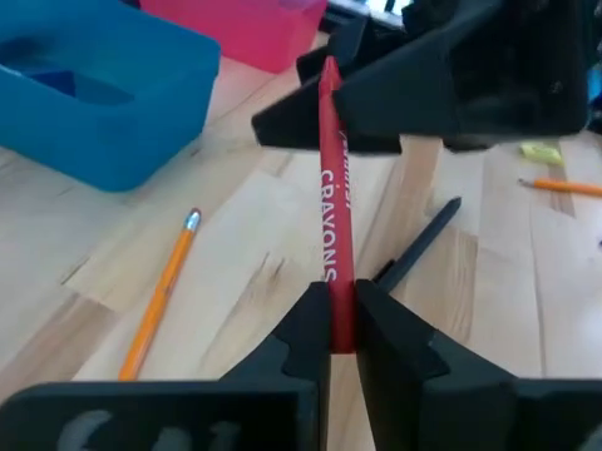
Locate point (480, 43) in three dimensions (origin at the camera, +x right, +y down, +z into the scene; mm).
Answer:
(53, -54, 119)

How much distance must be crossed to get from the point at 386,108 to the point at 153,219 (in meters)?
0.181

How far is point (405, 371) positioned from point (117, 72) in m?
0.350

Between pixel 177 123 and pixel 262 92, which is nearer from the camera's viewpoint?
pixel 177 123

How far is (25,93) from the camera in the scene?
21.8 centimetres

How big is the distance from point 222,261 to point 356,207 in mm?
112

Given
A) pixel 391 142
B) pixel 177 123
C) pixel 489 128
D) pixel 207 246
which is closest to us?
pixel 489 128

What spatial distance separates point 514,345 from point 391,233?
4.06 inches

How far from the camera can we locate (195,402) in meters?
0.035

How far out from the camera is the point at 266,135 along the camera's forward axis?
0.138m

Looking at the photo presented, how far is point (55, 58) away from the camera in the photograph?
0.342m

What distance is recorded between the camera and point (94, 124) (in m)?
0.217

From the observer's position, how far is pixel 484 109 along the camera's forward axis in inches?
4.80

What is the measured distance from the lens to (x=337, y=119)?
0.370 feet

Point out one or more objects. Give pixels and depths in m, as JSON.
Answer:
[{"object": "red crayon", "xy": [331, 214], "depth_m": 0.104}]

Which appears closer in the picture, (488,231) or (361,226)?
(361,226)

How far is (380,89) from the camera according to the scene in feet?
0.361

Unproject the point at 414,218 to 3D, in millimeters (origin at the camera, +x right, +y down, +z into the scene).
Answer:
(85, -5, 305)
